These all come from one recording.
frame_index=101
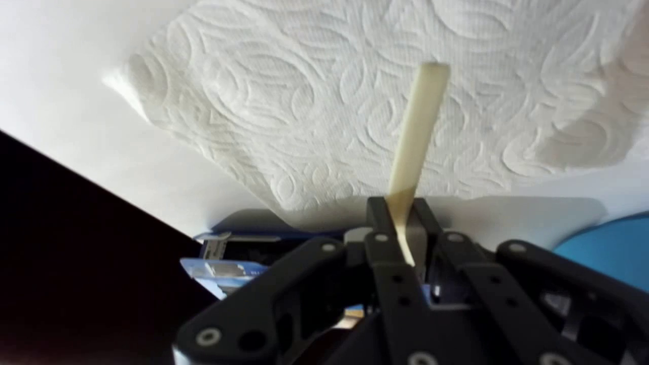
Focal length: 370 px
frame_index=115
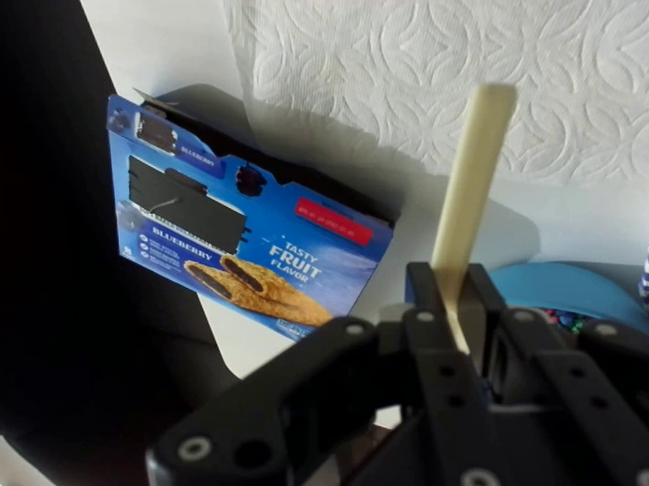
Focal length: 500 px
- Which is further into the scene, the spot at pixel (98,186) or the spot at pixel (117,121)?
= spot at pixel (98,186)
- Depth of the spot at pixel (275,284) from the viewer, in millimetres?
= 373
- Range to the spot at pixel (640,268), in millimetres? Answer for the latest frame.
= 296
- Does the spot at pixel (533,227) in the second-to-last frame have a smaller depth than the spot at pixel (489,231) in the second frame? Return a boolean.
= true
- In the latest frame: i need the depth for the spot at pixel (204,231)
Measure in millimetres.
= 357
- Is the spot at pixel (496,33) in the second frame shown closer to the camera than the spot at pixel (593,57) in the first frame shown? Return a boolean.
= false
